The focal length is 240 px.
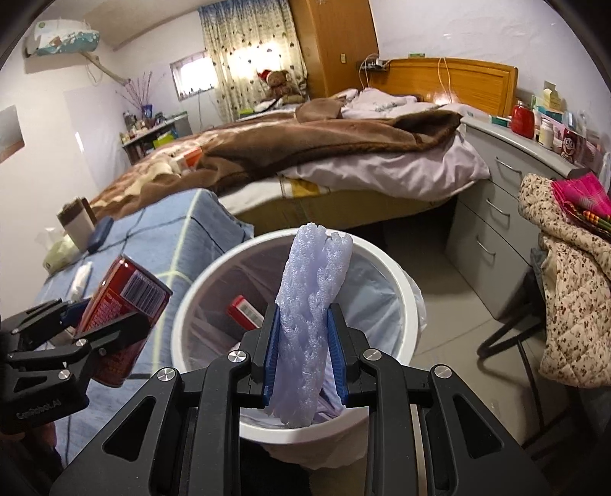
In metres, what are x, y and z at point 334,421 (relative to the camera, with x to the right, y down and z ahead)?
(0.024, 0.115, 0.130)

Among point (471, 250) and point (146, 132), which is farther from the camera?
point (146, 132)

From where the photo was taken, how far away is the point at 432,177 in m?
0.580

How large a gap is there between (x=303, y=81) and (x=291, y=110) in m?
1.037

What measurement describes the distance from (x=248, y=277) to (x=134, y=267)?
7.55 inches

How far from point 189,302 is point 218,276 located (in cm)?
5.2

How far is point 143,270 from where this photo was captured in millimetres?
124

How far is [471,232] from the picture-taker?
0.658m

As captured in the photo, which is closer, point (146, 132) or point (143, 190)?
point (143, 190)

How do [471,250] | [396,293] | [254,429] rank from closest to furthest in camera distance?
[254,429] < [396,293] < [471,250]

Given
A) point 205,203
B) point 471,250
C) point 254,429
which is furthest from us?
point 471,250

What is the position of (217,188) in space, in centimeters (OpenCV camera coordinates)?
(-26.4, -20.7, 70.1)

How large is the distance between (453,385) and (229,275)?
0.272 meters

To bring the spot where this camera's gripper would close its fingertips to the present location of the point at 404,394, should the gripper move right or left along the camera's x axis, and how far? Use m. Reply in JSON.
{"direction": "right", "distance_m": 0.030}

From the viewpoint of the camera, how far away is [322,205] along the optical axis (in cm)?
68.0

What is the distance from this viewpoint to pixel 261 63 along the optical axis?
1939 mm

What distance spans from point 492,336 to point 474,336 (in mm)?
166

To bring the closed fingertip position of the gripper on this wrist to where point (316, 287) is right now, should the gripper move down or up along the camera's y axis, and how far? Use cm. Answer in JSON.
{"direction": "up", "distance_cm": 1.9}

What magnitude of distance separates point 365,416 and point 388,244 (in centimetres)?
91.9

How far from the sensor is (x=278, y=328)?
0.342 feet

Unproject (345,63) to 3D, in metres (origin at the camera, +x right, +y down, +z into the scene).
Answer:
(0.383, -1.606, 1.477)

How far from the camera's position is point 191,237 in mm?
373

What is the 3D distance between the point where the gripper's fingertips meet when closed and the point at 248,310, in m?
0.138

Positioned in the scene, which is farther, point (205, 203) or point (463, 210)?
point (463, 210)

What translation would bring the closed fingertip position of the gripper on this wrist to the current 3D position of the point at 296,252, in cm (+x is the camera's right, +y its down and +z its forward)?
(-0.3, -3.7, 0.3)

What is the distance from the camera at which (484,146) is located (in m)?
0.471

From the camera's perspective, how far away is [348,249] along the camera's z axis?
12.7cm
